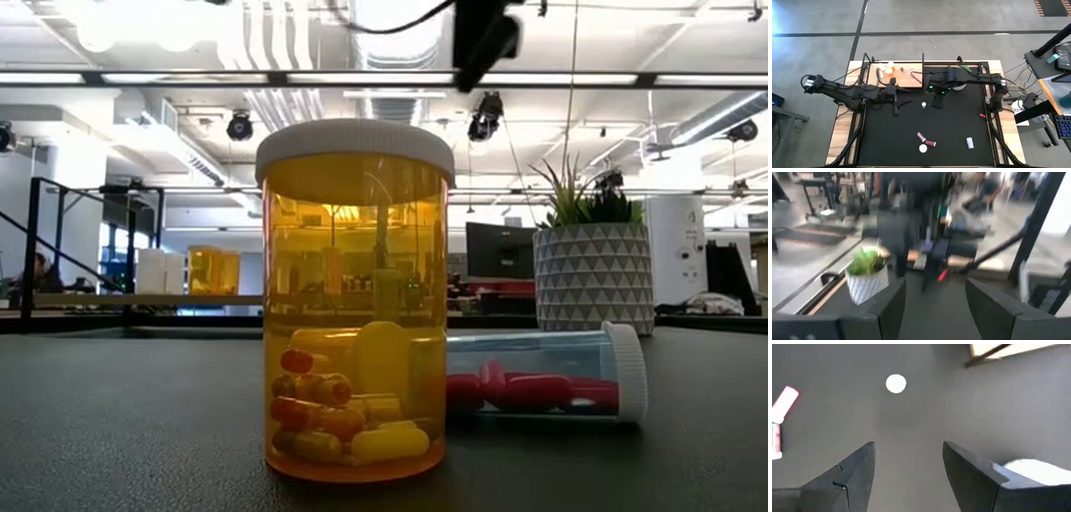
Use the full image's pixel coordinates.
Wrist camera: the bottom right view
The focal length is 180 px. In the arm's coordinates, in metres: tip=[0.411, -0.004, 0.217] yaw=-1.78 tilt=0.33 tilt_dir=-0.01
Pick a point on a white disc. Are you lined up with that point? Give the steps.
White disc: pixel (896, 383)
Going straight down, the gripper lands at: (910, 426)
Error right in the picture ~ -0.025 m
Error up in the picture ~ 0.076 m
Picture right, in the arm's axes = (cos(yaw), sin(yaw)) = (cos(-1.78), sin(-1.78)) = (-0.208, -0.978)
Picture up, in the arm's axes = (-sin(yaw), cos(yaw)) = (0.978, -0.208)
Move = error right * picture right + error up * picture up = -0.025 * (-0.208, -0.978) + 0.076 * (0.978, -0.208) = (0.080, 0.009) m
New position = tip + move = (0.411, -0.004) + (0.080, 0.009) = (0.491, 0.005) m
Distance to move = sqrt(0.080**2 + 0.009**2) = 0.081 m
Lined up (within 0.02 m)? 0.081 >= 0.02, so no
